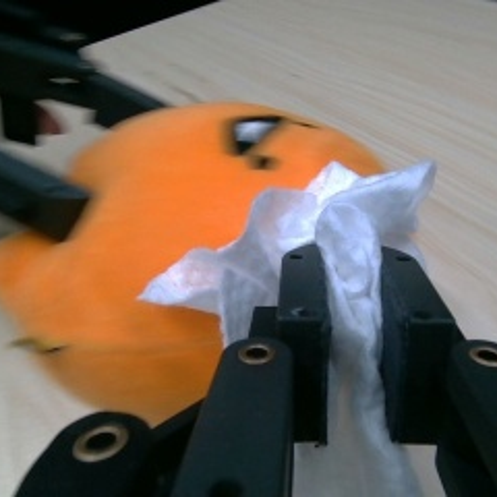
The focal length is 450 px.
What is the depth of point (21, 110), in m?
0.201
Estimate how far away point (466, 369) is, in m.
0.064
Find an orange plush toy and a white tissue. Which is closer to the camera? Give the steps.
Orange plush toy: pixel (177, 170), depth ≈ 12.0 cm
White tissue: pixel (351, 214), depth ≈ 9.6 cm
Comparison: 9.6 < 12.0
Closer: white tissue
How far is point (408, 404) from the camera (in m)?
0.074
